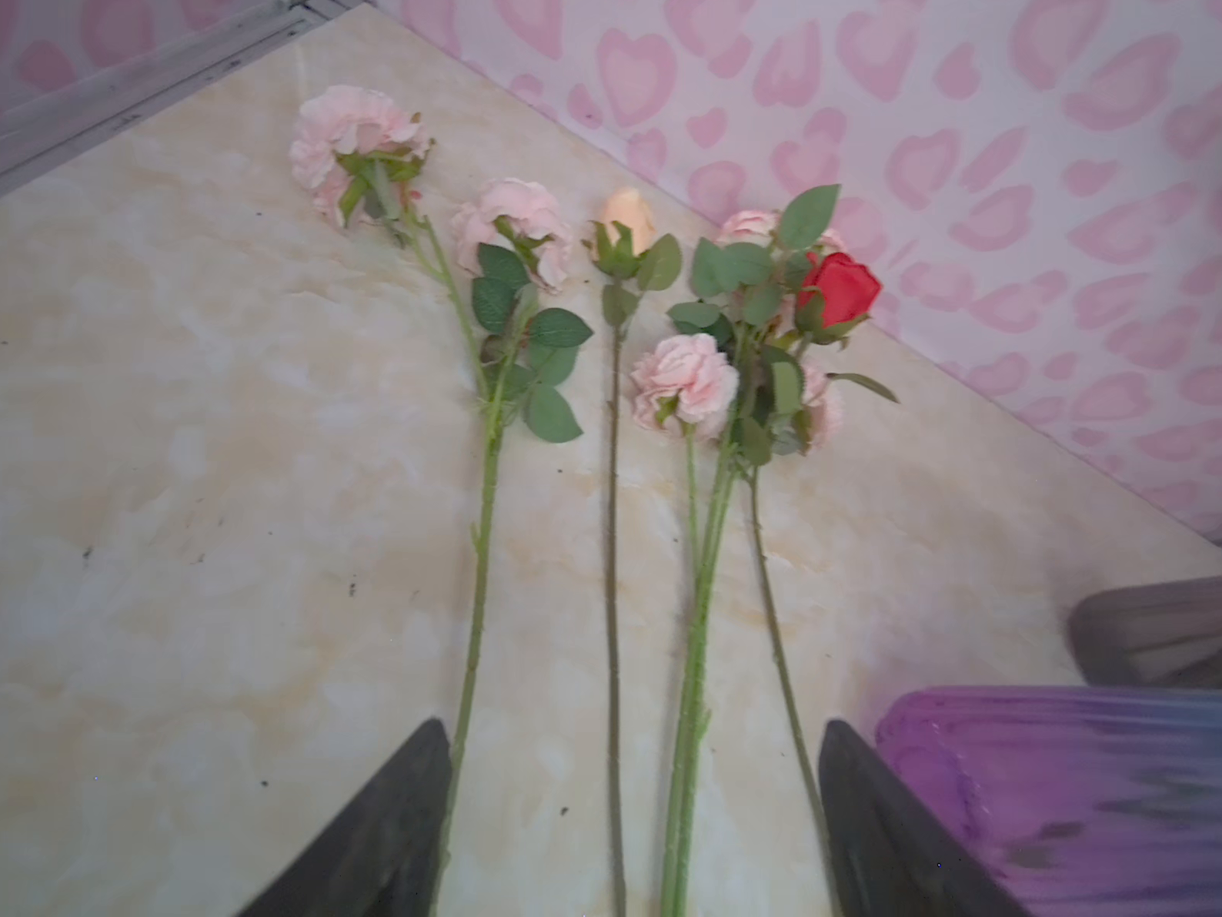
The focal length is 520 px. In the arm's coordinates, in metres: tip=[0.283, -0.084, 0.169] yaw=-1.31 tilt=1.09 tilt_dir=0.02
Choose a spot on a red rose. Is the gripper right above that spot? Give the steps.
Red rose: pixel (846, 283)
Spot straight below the gripper: (462, 790)
Offset right in the image ≈ 0.199 m
Offset up in the image ≈ 0.282 m
Image right, in the arm's axes = (cos(yaw), sin(yaw)) = (cos(-1.31), sin(-1.31)) = (0.258, -0.966)
Image up, in the arm's axes = (-sin(yaw), cos(yaw)) = (0.966, 0.258)
Move = offset right × image right + offset up × image up = 0.199 × (0.258, -0.966) + 0.282 × (0.966, 0.258) = (0.324, -0.119) m
New position = tip + move = (0.283, -0.084) + (0.324, -0.119) = (0.607, -0.203) m
Distance to move = √(0.324² + (-0.119)²) = 0.345 m
Lined up (within 0.02 m)? 0.345 ≥ 0.02, so no
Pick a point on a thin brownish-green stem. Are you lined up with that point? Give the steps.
Thin brownish-green stem: pixel (779, 655)
Spot straight below the gripper: (462, 790)
Offset right in the image ≈ 0.173 m
Offset up in the image ≈ 0.064 m
Image right, in the arm's axes = (cos(yaw), sin(yaw)) = (cos(-1.31), sin(-1.31)) = (0.258, -0.966)
Image up, in the arm's axes = (-sin(yaw), cos(yaw)) = (0.966, 0.258)
Move = offset right × image right + offset up × image up = 0.173 × (0.258, -0.966) + 0.064 × (0.966, 0.258) = (0.106, -0.151) m
New position = tip + move = (0.283, -0.084) + (0.106, -0.151) = (0.389, -0.235) m
Distance to move = √(0.106² + (-0.151)²) = 0.184 m
Lined up (within 0.02 m)? 0.184 ≥ 0.02, so no
